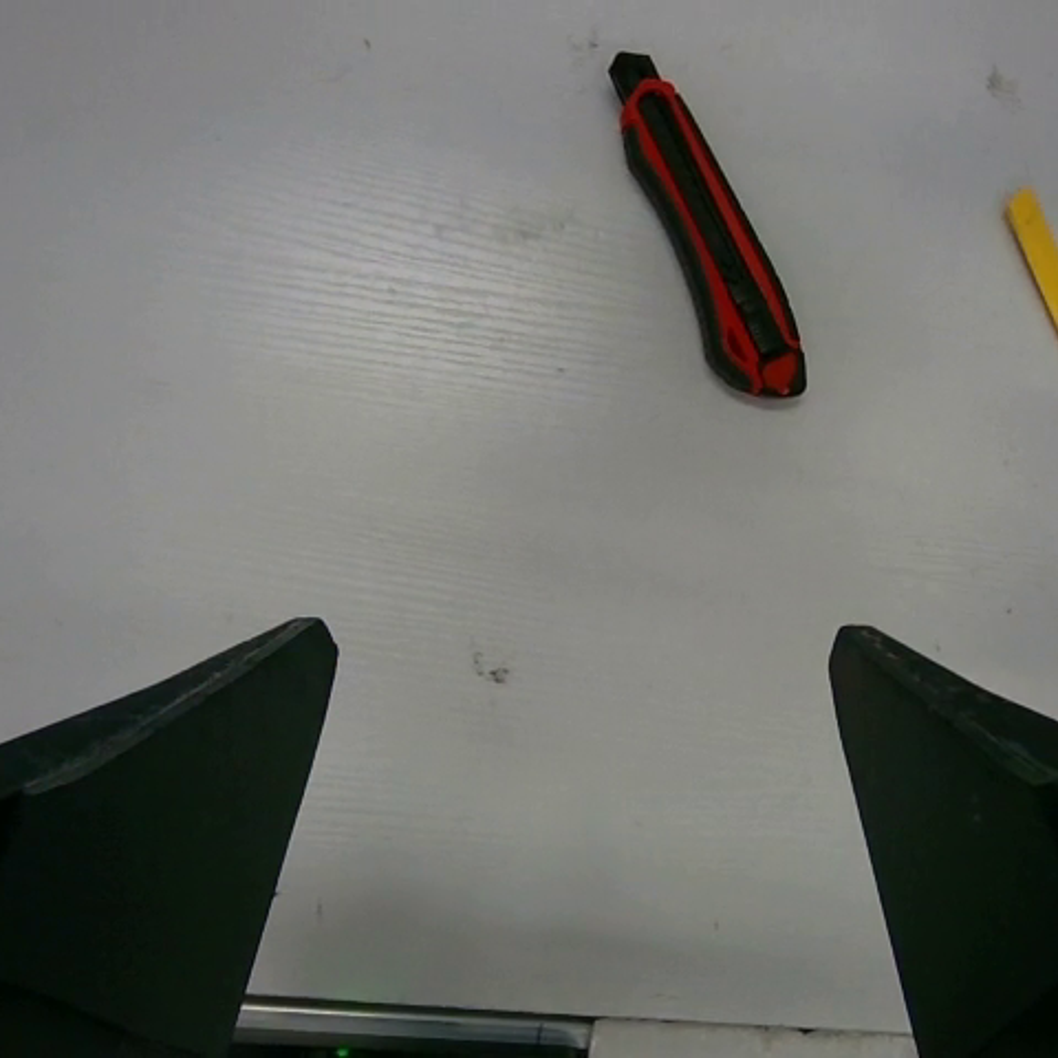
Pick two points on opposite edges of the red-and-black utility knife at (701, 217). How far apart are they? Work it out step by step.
True size ≈ 15.6 cm
Opposite edges: (636, 53), (774, 397)
Apparent size = √((774 − 636)² + (397 − 53)²) = 371 px
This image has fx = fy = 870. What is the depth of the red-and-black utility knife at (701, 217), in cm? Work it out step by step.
Distance = focal length × true size ÷ apparent size = 870 × 15.6 ÷ 371 = 36.6 cm
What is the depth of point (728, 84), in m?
0.378
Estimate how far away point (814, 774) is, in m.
0.375
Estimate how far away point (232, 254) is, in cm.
34.5
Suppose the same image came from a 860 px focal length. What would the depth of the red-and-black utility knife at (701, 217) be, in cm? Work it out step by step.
Distance = focal length × true size ÷ apparent size = 860 × 15.6 ÷ 371 = 36.2 cm
